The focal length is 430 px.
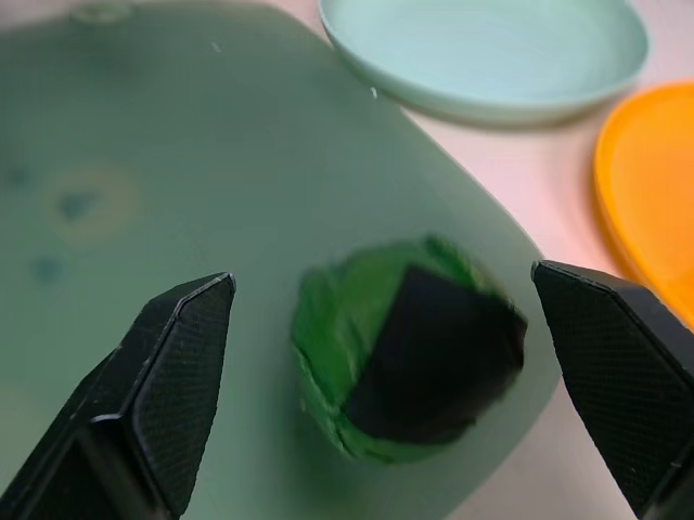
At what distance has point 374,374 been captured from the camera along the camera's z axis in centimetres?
9.0

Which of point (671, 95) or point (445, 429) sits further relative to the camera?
point (671, 95)

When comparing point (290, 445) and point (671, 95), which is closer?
point (290, 445)

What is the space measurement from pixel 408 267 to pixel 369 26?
0.235 meters

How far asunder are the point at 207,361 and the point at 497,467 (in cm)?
8.4

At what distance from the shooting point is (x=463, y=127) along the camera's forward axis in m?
0.224

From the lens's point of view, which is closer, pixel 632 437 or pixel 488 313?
pixel 632 437

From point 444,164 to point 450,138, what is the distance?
0.079ft

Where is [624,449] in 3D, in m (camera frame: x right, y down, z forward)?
(0.047, 0.031, 0.070)

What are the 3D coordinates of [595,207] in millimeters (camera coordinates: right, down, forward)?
(116, -24, 194)

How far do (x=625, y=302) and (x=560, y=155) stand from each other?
16.7 centimetres

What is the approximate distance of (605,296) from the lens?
74 mm

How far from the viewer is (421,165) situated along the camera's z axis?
20.1 centimetres

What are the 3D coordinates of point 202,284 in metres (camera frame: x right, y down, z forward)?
(-0.028, 0.005, 0.086)

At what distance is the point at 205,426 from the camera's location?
7.9 cm

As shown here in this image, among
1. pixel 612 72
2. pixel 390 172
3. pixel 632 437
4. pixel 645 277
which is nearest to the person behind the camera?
pixel 632 437

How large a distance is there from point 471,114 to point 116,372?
206 mm

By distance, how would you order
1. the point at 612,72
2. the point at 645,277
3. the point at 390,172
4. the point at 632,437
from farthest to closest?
the point at 612,72 > the point at 390,172 > the point at 645,277 > the point at 632,437

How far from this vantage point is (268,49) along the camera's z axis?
253 mm

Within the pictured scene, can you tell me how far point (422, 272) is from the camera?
9.8 centimetres

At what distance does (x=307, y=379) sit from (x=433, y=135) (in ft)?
0.526

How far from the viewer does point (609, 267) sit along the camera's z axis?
6.82 inches

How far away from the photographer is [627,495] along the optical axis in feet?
0.225
